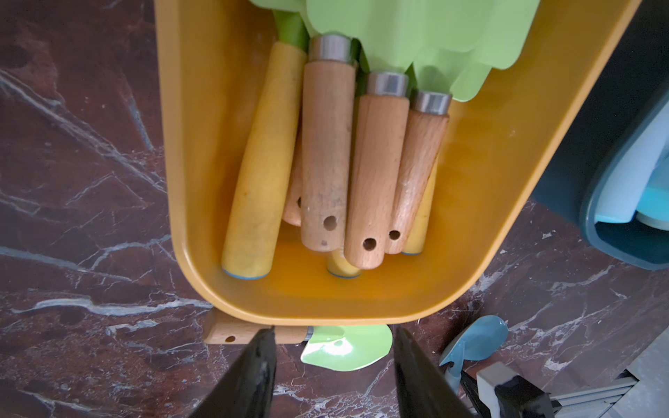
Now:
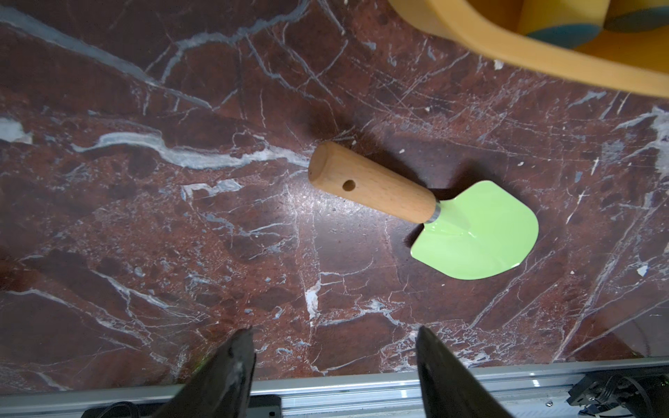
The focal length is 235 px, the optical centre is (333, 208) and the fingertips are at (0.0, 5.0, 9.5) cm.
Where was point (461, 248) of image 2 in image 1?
[340, 345]
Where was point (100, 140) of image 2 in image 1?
[37, 305]
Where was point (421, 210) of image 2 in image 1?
[293, 340]
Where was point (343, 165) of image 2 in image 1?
[224, 329]
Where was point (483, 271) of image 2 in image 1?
[361, 361]
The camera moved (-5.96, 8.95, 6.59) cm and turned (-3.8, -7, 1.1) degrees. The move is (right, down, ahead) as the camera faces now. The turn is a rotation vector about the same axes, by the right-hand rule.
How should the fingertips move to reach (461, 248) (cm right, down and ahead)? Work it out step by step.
Match in image 1: (340, 345)
Lens distortion: small
Without the rotation = (340, 345) rotated by (3.8, 7, -1.1) degrees = (371, 326)
Disparity in x = 371 - 461 = -90 px
Pixels from centre = 371 - 333 = 38 px
Depth = (focal length · move right - pixels from centre · move ahead) / disparity = (235 · (-5.96) - 38 · 6.59) / (-90) = (-1400.6 - 250.42) / (-90) = -1651.02 / (-90) = 18.3 cm
Right of the camera ≈ 10.0 cm
Down from the camera ≈ 2.9 cm
From the fingertips = (right, down, depth) - fingertips = (10.0, 2.9, 18.3) - (0.0, 5.0, 9.5) = (10.0, -2.1, 8.8) cm
If I closed now, would that point be between the fingertips? no
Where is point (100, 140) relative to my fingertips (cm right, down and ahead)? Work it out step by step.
Match in image 1: (37, 305)
Lens distortion: small, but non-square pixels can throw off triangulation
Depth by eye ≈ 12.5 cm
Right of the camera ≈ -12.4 cm
Down from the camera ≈ -3.4 cm
From the fingertips = (right, down, depth) - fingertips = (-12.4, -3.4, 12.5) - (0.0, 5.0, 9.5) = (-12.4, -8.4, 3.0) cm
If I closed now, would that point be between the fingertips? no
